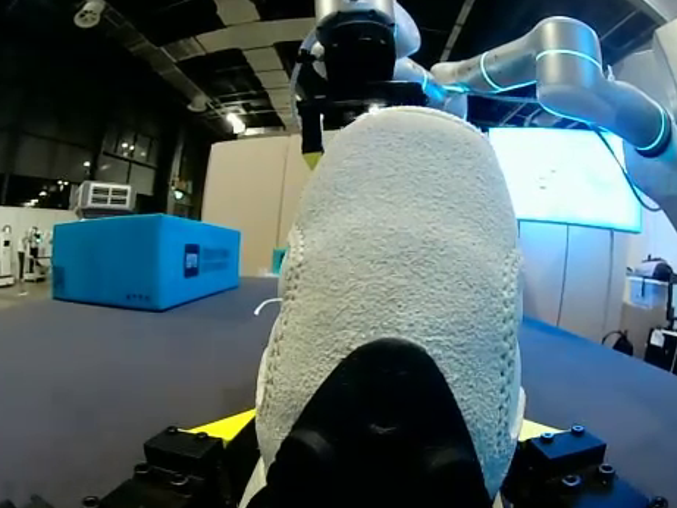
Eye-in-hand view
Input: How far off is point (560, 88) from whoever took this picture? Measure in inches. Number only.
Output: 13.6
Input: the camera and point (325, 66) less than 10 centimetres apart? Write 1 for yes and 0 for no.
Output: 0
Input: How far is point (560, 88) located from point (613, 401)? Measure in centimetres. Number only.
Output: 45.0
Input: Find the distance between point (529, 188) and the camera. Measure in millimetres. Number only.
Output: 1680
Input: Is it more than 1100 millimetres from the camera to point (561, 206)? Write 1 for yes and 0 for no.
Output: 1
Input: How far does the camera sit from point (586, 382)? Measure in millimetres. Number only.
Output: 192
